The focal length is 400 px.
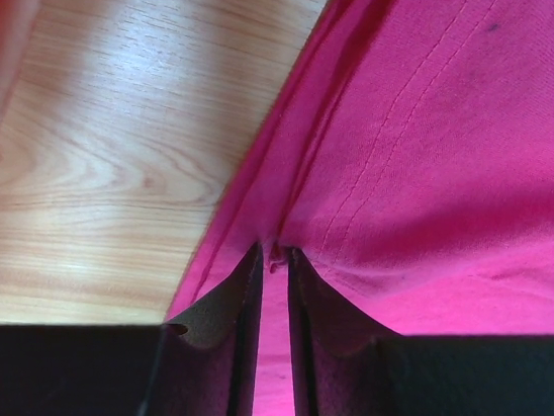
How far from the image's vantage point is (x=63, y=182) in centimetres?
12.4

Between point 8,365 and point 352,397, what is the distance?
32mm

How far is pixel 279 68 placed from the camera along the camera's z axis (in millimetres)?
101

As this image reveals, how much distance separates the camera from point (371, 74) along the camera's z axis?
0.10 m

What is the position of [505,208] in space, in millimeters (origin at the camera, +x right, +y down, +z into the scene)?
(81, 0, 139)

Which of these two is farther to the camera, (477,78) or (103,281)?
(103,281)

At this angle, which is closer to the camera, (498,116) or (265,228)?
(498,116)

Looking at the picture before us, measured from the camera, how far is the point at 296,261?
4.88 inches

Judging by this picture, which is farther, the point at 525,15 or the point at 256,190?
the point at 256,190

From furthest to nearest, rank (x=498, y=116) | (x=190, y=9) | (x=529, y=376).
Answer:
(x=498, y=116), (x=190, y=9), (x=529, y=376)

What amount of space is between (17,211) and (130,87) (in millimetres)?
66

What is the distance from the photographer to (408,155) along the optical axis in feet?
0.40

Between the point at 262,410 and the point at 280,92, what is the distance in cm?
24.0

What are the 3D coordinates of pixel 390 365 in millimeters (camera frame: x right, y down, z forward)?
(9, 13, 32)

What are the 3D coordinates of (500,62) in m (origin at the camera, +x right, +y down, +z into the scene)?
(0.058, -0.038, 0.101)

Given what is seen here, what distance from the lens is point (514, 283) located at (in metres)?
0.18

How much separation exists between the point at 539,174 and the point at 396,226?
0.05 m

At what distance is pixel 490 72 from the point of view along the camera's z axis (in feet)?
0.34

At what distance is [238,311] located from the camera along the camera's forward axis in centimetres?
8.6

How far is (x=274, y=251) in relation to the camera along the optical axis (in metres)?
0.15

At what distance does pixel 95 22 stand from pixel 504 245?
0.15 m

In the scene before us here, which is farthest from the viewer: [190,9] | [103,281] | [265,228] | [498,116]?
[103,281]

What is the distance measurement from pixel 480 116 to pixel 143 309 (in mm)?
154
